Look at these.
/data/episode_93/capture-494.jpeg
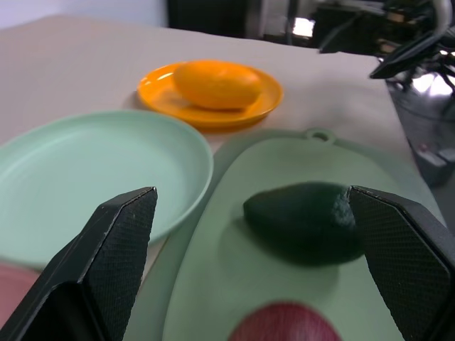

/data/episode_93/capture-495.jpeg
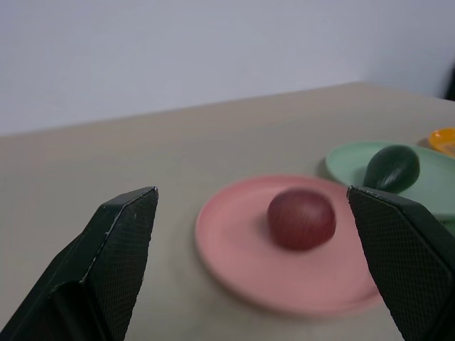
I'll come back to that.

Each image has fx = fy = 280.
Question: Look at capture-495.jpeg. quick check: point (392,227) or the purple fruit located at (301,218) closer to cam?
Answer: Point (392,227), it seems.

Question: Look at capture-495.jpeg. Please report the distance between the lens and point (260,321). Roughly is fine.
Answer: Looks like 0.21 metres.

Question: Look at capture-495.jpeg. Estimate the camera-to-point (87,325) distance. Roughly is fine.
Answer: I'd say 0.06 metres.

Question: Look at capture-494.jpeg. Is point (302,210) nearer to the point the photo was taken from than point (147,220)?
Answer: Nope.

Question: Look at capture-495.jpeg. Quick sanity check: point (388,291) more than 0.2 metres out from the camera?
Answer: Nope.

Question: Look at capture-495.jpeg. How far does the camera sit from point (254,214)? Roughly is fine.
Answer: About 0.32 metres from the camera.

